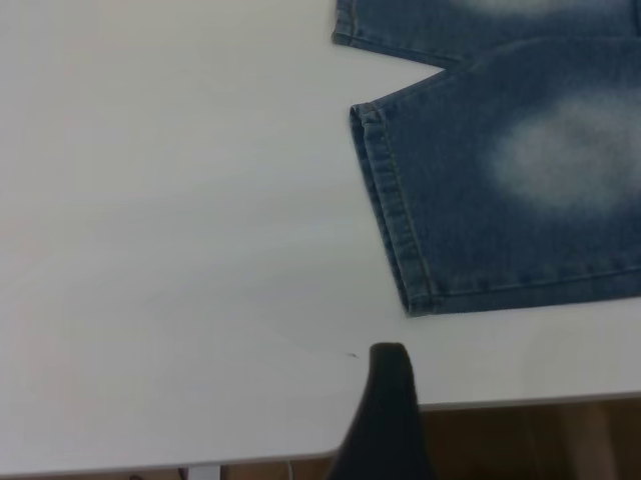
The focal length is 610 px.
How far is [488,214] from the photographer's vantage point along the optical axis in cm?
41.1

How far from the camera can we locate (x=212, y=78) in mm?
451

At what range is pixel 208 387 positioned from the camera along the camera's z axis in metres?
0.377

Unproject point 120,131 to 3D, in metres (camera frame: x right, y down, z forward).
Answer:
(-0.147, -0.083, 0.439)

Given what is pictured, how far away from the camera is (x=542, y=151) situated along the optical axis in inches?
16.70

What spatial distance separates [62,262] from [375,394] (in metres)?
0.356

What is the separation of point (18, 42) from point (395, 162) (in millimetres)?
296

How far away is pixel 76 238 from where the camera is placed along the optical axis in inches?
16.27

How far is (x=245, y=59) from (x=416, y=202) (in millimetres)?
166

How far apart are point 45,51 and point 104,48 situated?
44 mm

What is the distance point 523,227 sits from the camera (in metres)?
0.404

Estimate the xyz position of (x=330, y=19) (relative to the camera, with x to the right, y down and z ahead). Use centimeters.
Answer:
(0.2, -17.3, 46.8)

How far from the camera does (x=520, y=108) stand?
0.436 m

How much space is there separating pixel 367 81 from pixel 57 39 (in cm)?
23.3

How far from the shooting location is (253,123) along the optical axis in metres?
0.440

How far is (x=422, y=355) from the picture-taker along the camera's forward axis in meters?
0.380

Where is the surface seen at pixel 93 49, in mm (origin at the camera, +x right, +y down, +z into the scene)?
(-174, -147, 460)

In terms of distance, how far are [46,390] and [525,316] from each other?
300 mm
